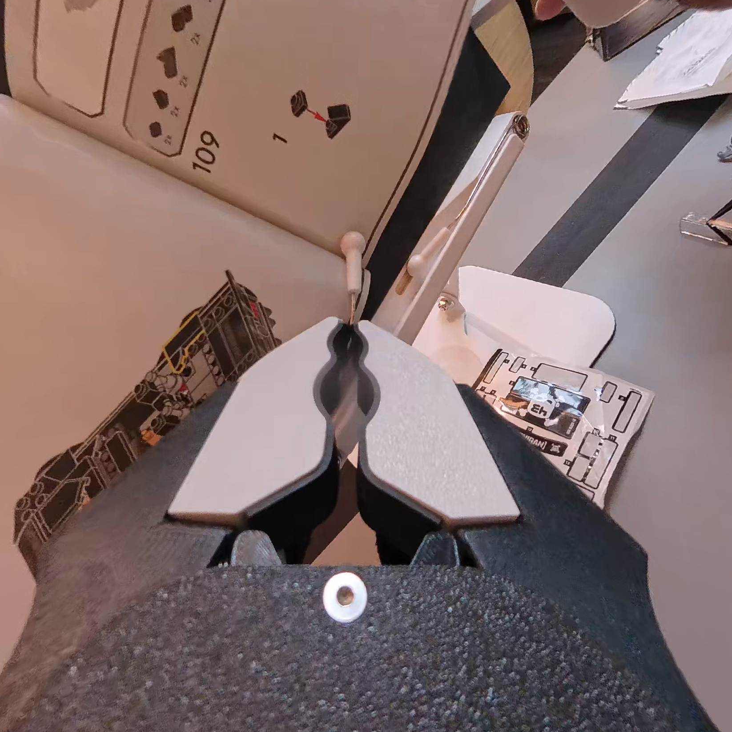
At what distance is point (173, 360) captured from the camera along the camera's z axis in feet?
0.364

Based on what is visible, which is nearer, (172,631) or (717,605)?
(172,631)

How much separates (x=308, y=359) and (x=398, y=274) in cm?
8.6

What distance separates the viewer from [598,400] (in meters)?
0.243

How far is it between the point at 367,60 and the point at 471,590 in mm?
160

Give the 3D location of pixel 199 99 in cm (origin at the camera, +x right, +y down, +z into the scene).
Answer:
(-5.3, -8.5, 10.8)

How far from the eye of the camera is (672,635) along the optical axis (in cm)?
18.9

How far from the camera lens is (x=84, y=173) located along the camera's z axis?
9.6 centimetres

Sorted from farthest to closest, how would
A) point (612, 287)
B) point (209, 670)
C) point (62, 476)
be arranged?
point (612, 287) > point (62, 476) > point (209, 670)

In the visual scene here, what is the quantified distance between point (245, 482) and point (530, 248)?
13.72 inches

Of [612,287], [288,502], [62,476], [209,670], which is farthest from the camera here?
[612,287]

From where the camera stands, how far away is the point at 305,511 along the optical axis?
0.071 m

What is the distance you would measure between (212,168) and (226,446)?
9.4cm

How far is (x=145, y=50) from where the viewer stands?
3.90 inches

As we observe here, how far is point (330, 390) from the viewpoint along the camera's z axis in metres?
0.102

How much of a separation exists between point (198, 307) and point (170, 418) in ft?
0.119

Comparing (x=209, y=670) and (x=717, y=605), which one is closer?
(x=209, y=670)

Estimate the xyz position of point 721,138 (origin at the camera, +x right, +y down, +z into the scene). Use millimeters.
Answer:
(277, -178, 284)

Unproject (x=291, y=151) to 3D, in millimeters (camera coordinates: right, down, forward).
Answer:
(-27, -77, 124)

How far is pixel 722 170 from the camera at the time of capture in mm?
274

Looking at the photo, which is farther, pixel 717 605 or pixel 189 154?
pixel 717 605

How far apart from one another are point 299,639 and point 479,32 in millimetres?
248

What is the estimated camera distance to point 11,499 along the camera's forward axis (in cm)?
8.6
